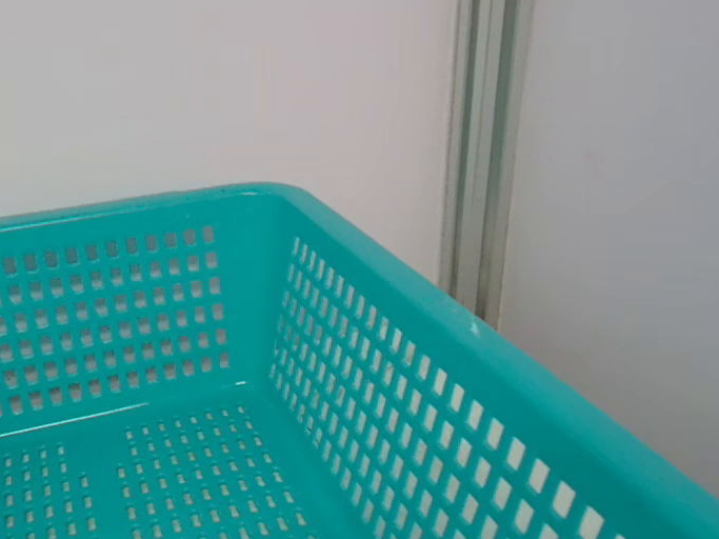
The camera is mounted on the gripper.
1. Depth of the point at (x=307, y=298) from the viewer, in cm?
35.3 cm
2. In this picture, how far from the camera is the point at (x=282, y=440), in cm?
35.5 cm
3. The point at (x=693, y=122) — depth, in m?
0.368 m
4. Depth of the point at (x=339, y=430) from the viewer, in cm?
31.7 cm
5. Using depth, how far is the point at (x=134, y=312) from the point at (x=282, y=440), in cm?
10.4 cm
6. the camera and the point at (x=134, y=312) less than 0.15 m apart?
Nope
